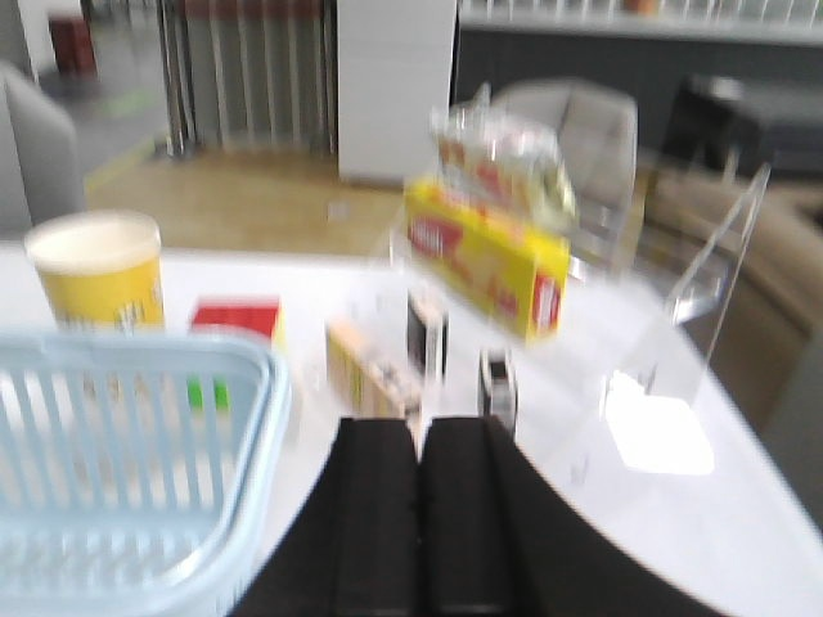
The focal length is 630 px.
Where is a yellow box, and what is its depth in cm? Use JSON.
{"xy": [498, 260], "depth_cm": 53.5}
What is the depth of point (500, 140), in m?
0.544
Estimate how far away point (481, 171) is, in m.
0.578
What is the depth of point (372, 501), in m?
0.087
